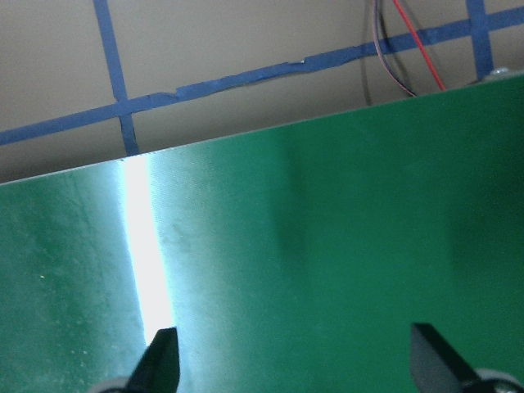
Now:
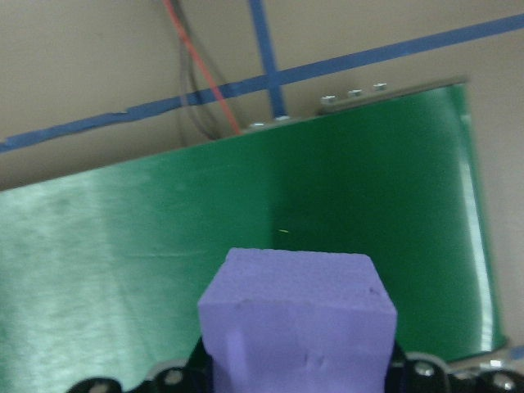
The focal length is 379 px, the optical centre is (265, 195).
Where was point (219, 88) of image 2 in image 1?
[413, 34]
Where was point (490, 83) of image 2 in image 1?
out of view
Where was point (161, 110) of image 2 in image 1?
[344, 59]
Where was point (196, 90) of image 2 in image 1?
[385, 37]
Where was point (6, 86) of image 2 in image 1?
[179, 33]
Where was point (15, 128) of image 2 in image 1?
[185, 79]
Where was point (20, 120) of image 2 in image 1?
[191, 70]
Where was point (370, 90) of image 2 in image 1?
out of view
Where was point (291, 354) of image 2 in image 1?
out of view
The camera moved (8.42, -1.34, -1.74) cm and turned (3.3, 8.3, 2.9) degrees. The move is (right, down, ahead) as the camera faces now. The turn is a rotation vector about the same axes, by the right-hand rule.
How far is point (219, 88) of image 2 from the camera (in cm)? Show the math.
Same point in image 1: (413, 34)
Lens distortion: small
Corrected for the turn = (413, 34) rotated by (-3.3, -8.3, -2.9) degrees = (343, 60)
Shift in x = 343 − 219 = 124 px
Pixels from centre = 343 − 265 = 78 px
Depth = (focal length × move right − pixels from centre × move ahead) / shift = (379 × 8.42 − 78 × (-1.74)) / 124 = (3191.18 − (-135.72)) / 124 = 3326.9 / 124 = 26.8 cm
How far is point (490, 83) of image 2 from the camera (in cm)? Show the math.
Same point in image 1: out of view, so can't triangulate
Depth by eye ≈ 26.5 cm
